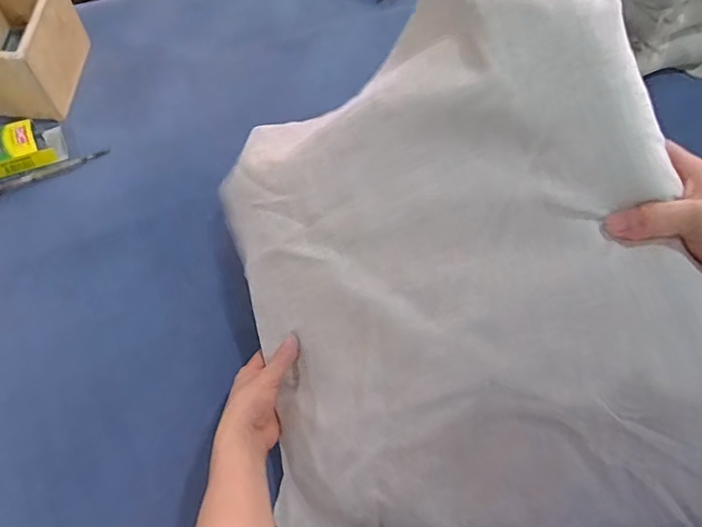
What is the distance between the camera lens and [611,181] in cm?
43.0

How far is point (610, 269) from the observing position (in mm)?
423

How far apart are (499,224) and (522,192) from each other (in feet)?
0.12

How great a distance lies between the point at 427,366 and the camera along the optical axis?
0.54m

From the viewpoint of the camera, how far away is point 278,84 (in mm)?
921

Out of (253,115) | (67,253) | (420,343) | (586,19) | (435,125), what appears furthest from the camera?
(253,115)

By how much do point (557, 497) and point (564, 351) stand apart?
0.14 meters

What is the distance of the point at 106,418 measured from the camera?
696 millimetres

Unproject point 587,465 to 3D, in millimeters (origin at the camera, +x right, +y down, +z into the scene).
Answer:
(208, 178, 446)

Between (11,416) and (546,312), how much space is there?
26.79 inches

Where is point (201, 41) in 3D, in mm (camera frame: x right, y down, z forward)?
(-270, -401, 950)

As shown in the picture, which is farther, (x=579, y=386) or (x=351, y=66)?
(x=351, y=66)

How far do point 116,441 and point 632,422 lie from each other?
61.8 centimetres

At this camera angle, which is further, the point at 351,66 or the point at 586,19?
the point at 351,66

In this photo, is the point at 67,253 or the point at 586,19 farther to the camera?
the point at 67,253

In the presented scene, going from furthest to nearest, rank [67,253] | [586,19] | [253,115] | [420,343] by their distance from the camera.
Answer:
[253,115] → [67,253] → [420,343] → [586,19]

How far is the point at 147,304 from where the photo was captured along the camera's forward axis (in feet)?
2.52

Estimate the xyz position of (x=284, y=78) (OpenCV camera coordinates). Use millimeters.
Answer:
(-118, -325, 924)

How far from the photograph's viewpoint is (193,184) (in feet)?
2.75

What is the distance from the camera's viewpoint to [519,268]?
0.47m

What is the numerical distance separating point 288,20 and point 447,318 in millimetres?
726

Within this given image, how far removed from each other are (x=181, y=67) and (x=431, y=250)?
650 millimetres

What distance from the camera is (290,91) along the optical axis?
35.97 inches
